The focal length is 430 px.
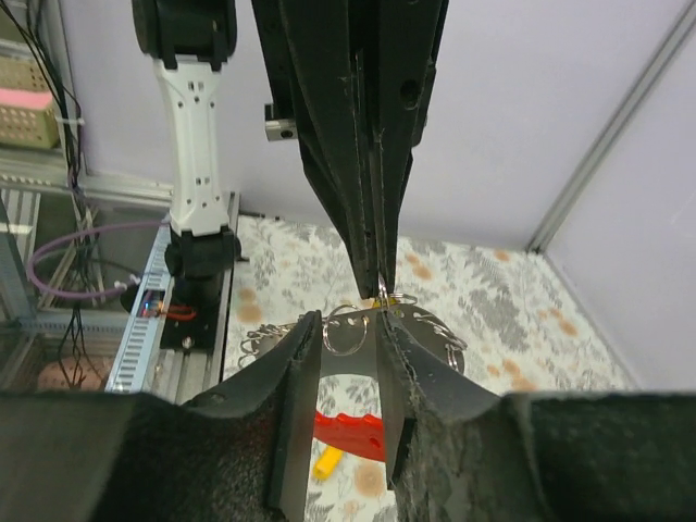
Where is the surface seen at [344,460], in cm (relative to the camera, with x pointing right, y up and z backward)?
(-0.9, -23.7, -51.6)

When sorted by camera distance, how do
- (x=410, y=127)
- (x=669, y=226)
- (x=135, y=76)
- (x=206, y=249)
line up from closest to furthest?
1. (x=410, y=127)
2. (x=206, y=249)
3. (x=135, y=76)
4. (x=669, y=226)

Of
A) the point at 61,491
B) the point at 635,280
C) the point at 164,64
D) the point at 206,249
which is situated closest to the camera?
the point at 61,491

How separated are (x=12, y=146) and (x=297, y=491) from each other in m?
0.99

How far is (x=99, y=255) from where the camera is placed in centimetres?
68.0

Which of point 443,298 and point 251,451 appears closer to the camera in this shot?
point 251,451

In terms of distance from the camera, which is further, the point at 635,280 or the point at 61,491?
the point at 635,280

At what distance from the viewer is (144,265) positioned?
2.240ft

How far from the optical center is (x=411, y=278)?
0.82 meters

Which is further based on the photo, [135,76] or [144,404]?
[135,76]

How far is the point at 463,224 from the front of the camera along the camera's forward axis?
3.308 feet

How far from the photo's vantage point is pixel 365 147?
0.16 meters

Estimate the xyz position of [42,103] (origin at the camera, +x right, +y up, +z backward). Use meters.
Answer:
(-0.580, 0.304, -0.790)

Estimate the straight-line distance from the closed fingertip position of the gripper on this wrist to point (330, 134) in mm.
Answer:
67

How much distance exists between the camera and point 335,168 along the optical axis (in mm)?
161

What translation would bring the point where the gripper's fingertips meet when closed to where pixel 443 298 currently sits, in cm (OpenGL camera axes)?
(17.1, -4.2, -64.8)

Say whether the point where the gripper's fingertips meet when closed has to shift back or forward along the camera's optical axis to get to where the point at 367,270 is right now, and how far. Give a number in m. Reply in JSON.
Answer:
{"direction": "forward", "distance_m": 0.023}

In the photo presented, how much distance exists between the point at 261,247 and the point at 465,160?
461 millimetres

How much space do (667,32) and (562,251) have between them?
464 millimetres

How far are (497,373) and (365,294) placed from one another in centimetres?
58.5

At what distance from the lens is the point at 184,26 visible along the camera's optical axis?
1.363ft

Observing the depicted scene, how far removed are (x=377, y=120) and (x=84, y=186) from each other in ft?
2.63

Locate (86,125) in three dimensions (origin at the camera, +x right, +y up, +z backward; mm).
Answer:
(-469, 248, -745)

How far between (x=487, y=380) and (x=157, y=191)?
0.69 meters

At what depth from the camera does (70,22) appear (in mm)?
639

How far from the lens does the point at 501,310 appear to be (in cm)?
81.6

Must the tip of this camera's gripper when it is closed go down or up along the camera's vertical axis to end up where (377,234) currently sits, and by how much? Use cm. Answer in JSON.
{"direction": "up", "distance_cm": 3.1}
